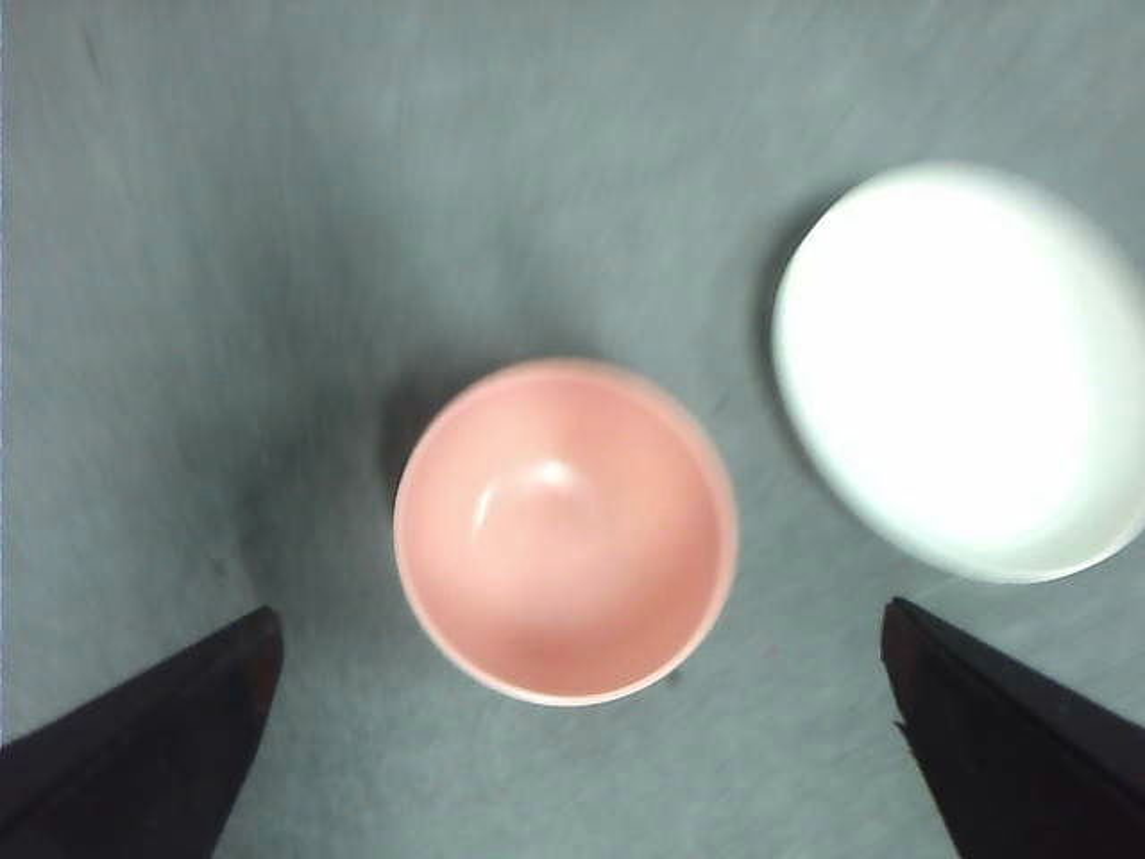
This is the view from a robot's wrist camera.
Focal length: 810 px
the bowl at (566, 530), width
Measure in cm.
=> 12.3
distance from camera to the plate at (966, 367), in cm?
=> 40.1
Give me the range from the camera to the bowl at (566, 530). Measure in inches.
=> 13.5
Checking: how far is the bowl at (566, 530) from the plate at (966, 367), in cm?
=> 21.7
